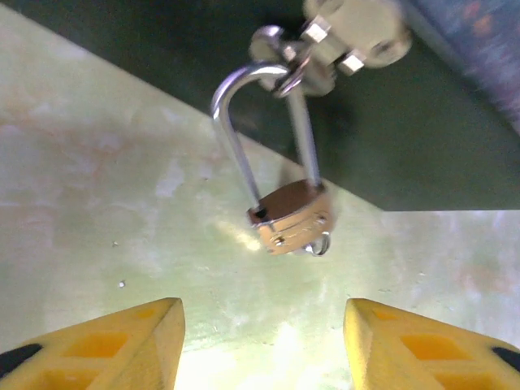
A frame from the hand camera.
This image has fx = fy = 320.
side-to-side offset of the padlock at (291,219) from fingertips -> Roughly 0.9 cm to the right for the padlock at (291,219).
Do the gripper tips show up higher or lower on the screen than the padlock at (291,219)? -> The gripper tips are lower in the image.
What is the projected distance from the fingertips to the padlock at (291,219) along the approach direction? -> 2.2 cm in the pointing direction.
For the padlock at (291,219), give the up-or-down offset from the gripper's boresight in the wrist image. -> Offset is 1.2 cm up.
